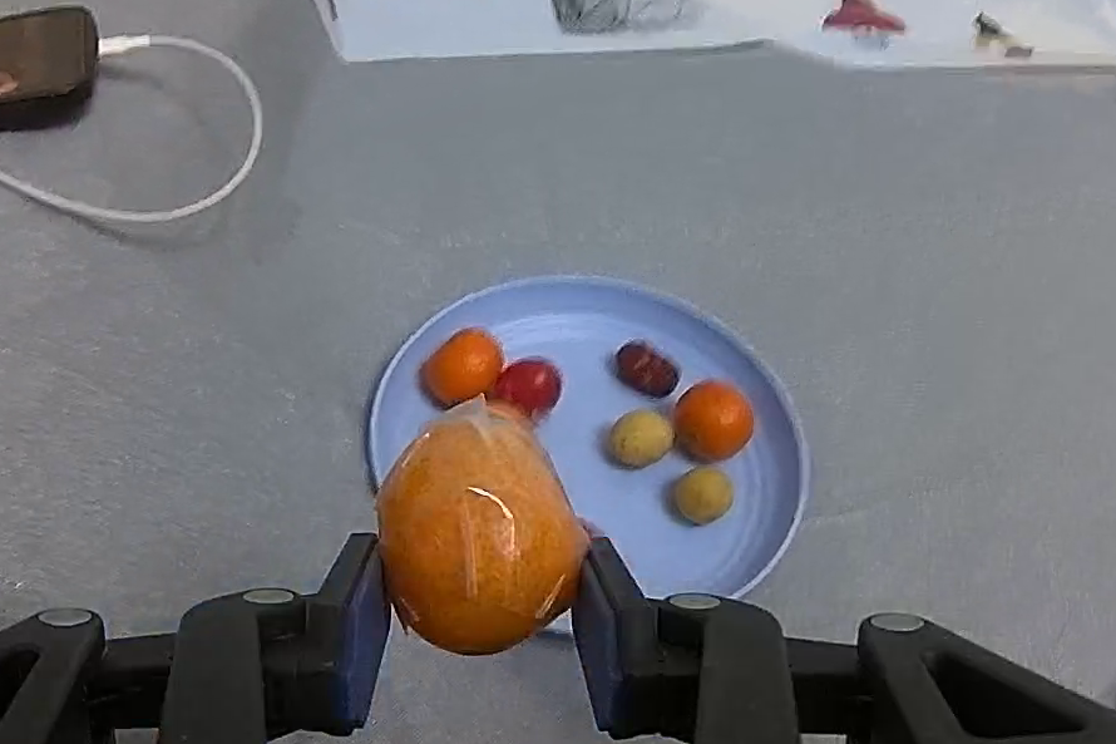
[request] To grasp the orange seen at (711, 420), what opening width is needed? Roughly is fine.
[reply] approx. 4 centimetres
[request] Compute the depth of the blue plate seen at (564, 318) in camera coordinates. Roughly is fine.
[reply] approx. 48 centimetres
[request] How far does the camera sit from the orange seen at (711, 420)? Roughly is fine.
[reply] approx. 41 centimetres
